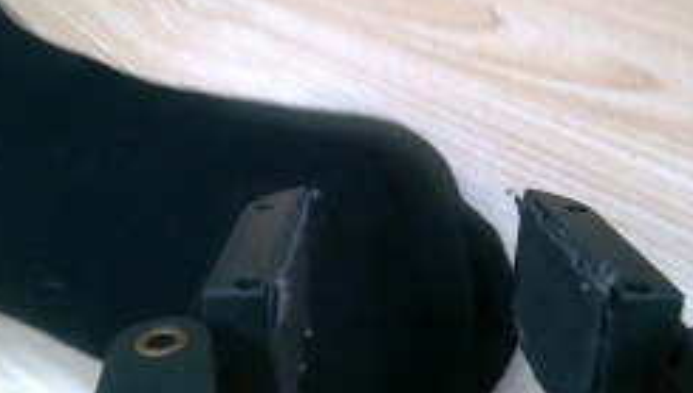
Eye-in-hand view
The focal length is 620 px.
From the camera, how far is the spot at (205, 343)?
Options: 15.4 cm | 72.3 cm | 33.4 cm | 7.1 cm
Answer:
7.1 cm
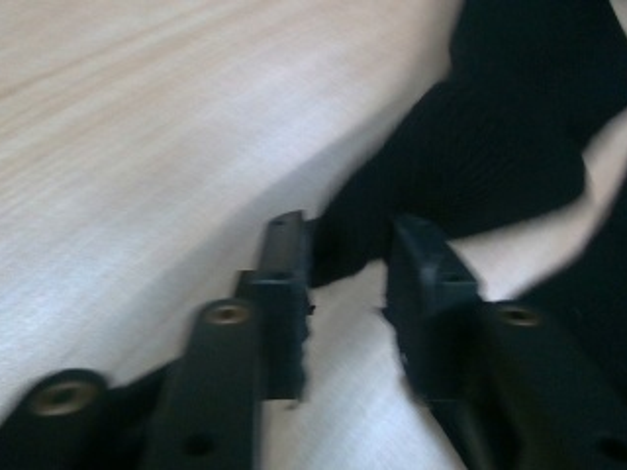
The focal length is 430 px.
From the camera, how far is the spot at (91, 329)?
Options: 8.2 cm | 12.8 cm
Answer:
12.8 cm
